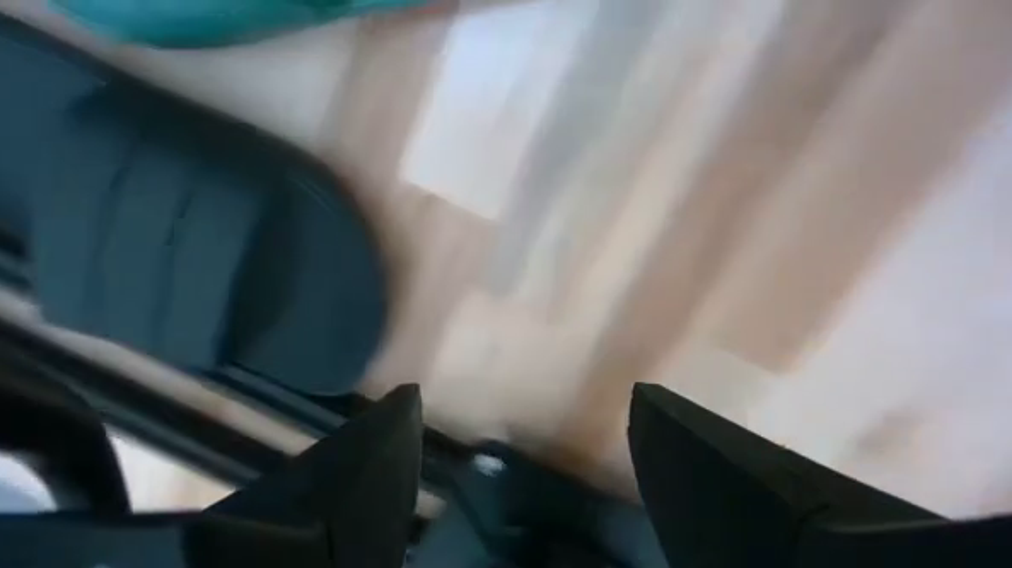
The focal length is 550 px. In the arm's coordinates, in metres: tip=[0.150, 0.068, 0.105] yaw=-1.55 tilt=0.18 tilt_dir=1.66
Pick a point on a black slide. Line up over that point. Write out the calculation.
Black slide: at (180, 237)
Where the gripper would land: (559, 253)
Offset right in the image ~ -0.131 m
Offset up in the image ~ 0.014 m
Image right, in the arm's axes = (cos(yaw), sin(yaw)) = (cos(-1.55), sin(-1.55)) = (0.021, -1.000)
Image up, in the arm's axes = (-sin(yaw), cos(yaw)) = (1.000, 0.021)
Move = offset right * image right + offset up * image up = -0.131 * (0.021, -1.000) + 0.014 * (1.000, 0.021) = (0.011, 0.131) m
Goal = tip + move = (0.150, 0.068) + (0.011, 0.131) = (0.161, 0.199) m
Distance to move = sqrt(0.011**2 + 0.131**2) = 0.131 m
Lined up to begin with (within 0.02 m)? 0.131 >= 0.02, so no
